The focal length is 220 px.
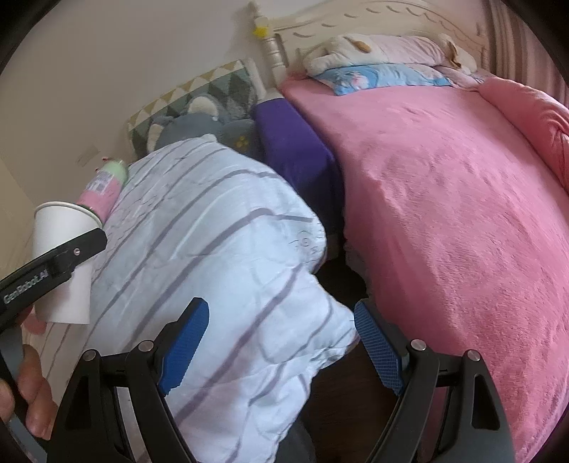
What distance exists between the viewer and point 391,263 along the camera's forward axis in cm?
34.6

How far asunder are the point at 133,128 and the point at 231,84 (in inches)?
21.40

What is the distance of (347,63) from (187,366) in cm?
106.1

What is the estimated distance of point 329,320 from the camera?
218mm

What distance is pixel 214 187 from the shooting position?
21.4cm

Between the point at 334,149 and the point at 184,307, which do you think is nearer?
the point at 184,307

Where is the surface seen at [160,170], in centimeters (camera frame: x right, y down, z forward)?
(-19.5, -10.0, 30.1)

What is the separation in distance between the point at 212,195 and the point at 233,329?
12.7 cm

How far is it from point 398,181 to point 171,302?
410 millimetres

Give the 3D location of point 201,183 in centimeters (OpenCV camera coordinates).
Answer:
(-9.2, -5.5, 22.8)

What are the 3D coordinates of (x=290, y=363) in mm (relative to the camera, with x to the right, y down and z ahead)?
(6, 124, 181)

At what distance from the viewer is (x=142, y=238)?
19.9cm

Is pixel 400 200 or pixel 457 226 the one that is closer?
pixel 457 226

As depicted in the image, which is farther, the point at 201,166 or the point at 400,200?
the point at 400,200

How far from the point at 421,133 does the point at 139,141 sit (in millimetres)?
1169

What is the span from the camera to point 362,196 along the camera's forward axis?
1.443 ft

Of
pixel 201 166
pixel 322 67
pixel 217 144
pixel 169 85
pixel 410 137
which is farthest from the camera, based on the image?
pixel 169 85

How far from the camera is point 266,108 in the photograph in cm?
75.5

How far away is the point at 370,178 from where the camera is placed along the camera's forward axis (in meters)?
0.41

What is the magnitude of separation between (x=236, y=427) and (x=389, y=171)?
45.8cm

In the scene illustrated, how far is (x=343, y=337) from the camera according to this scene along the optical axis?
0.849 ft

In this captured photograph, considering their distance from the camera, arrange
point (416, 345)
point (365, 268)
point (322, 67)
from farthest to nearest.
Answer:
point (322, 67) → point (365, 268) → point (416, 345)

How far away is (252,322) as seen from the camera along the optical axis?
0.15 metres
